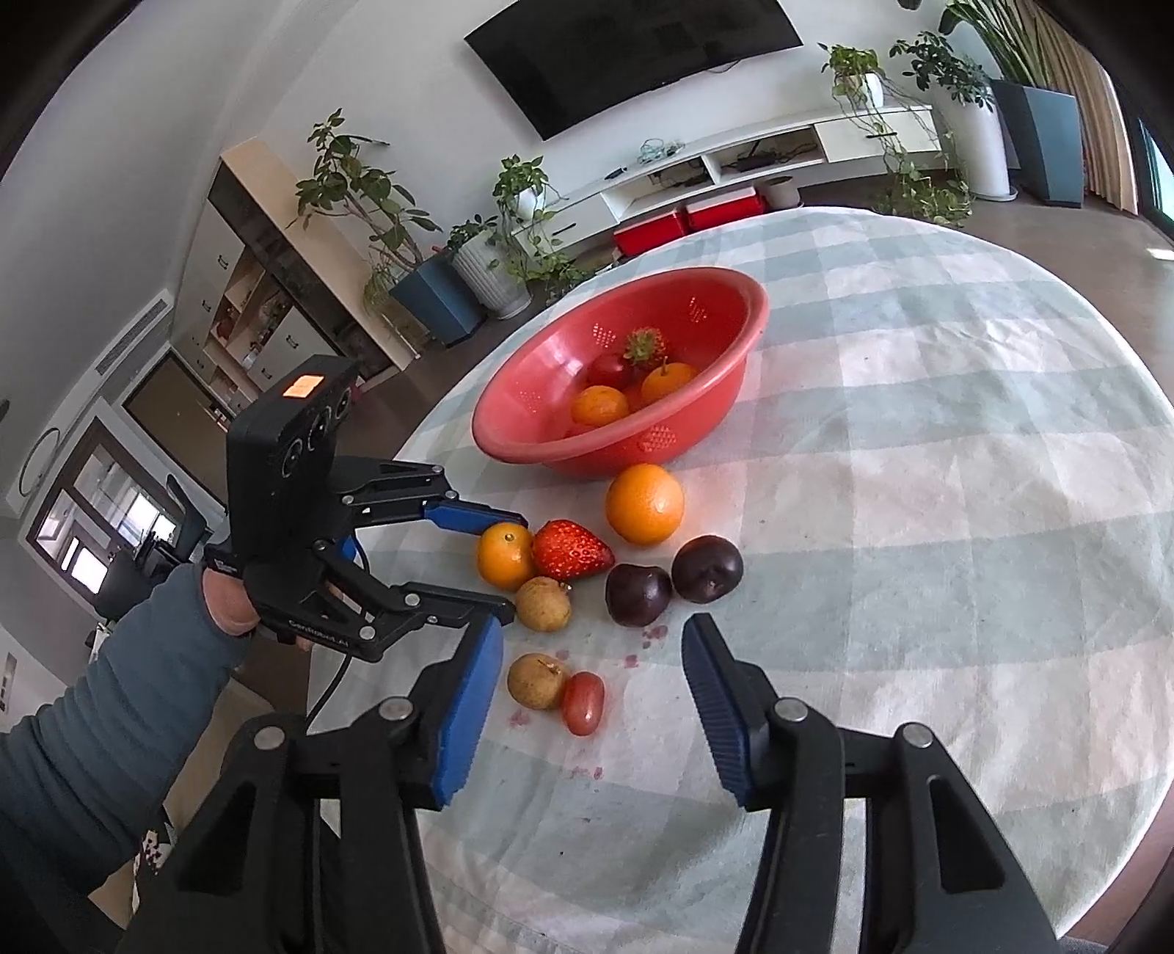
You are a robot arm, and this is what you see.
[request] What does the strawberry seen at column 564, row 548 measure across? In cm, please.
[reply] Close to 3.4 centimeters.
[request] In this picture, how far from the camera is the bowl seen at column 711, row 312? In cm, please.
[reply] I'd estimate 27.9 centimeters.
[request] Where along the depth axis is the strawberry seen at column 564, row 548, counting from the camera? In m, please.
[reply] Roughly 0.216 meters.
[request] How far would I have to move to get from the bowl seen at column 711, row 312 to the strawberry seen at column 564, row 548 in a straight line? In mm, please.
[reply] They're about 191 millimeters apart.
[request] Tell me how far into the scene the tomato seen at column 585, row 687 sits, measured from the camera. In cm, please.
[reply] 17.6 centimeters from the camera.
